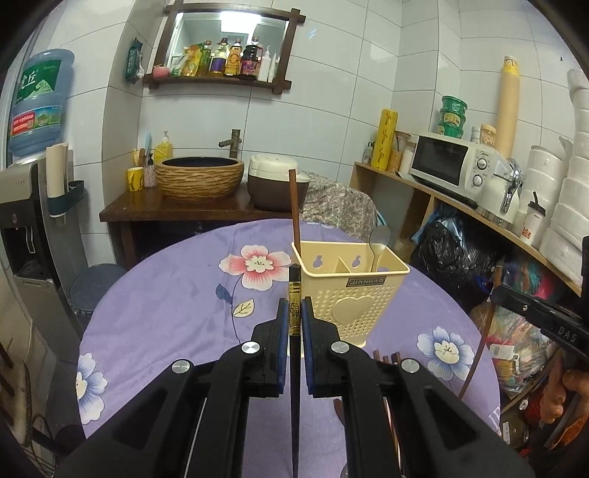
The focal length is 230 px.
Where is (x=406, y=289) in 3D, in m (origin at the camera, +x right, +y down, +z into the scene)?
(0.264, 0.102, 0.482)

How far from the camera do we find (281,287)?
1.418 ft

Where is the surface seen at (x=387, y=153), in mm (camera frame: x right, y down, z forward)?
(516, -526, 1115)

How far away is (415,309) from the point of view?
425mm

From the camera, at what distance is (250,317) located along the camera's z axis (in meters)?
0.350

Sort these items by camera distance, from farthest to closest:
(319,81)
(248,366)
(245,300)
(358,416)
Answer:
(319,81)
(245,300)
(248,366)
(358,416)

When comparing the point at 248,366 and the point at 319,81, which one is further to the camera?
the point at 319,81

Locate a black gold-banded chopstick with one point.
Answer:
(295,294)

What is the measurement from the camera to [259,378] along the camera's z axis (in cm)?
6.7

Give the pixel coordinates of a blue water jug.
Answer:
(39,105)

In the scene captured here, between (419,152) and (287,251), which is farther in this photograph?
(419,152)

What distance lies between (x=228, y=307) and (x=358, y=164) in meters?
1.210

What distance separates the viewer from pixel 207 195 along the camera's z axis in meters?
0.772

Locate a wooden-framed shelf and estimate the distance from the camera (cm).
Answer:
(224, 78), 80.7 cm

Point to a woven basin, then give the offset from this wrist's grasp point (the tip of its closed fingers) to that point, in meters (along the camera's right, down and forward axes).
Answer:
(200, 178), offset (-0.331, -0.272, 0.583)

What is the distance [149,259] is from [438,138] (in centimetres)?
118.7

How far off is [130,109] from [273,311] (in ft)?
3.562

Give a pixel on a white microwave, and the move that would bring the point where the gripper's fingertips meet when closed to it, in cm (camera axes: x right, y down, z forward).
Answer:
[451, 165], offset (68.1, -38.9, 63.6)

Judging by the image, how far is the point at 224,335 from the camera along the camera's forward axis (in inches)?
12.00

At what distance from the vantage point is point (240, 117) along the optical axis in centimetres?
100.8

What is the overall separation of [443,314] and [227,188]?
0.808 metres

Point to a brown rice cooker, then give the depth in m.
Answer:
[277,185], 0.752 m

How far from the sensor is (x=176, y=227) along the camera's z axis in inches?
41.38
